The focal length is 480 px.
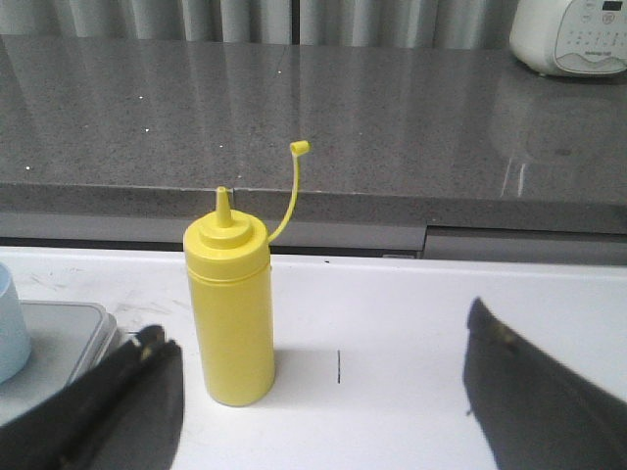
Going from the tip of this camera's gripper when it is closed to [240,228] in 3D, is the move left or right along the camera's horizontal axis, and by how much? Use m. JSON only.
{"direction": "left", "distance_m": 0.053}

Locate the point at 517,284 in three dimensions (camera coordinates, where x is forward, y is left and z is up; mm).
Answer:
(558, -238, -70)

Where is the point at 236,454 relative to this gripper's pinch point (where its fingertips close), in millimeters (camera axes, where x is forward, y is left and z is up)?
(268, 62, -151)

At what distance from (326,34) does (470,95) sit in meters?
0.41

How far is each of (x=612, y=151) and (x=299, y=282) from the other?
17.58 inches

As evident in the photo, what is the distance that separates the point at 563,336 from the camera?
19.41 inches

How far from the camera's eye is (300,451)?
38.8 centimetres

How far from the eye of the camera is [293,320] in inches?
19.88

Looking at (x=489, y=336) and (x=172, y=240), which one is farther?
(x=172, y=240)

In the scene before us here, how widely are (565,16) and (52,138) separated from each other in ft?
2.60

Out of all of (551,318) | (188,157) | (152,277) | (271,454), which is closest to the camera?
(271,454)

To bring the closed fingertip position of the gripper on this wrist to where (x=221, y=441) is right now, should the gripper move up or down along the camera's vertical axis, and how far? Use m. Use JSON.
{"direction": "down", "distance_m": 0.144}

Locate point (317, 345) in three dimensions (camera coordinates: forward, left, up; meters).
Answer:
(0.478, -0.007, -0.120)

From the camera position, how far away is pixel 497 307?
1.724 ft

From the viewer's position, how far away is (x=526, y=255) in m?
0.59

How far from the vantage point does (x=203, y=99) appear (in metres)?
0.76

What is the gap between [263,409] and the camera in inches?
16.45

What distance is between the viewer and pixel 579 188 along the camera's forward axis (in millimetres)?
554

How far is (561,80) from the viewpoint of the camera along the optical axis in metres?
0.86

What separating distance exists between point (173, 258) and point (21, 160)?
219mm

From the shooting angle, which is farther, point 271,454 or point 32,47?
point 32,47

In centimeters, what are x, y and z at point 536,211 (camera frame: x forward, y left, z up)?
(53.6, -24.9, 1.4)

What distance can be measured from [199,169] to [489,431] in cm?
51.6

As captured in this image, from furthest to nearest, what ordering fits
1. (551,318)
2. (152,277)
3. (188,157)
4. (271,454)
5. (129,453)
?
(188,157)
(152,277)
(551,318)
(271,454)
(129,453)

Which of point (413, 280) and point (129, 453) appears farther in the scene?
point (413, 280)

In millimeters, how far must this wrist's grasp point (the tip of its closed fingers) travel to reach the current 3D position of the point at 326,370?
354

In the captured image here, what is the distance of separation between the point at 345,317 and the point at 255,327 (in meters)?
0.16
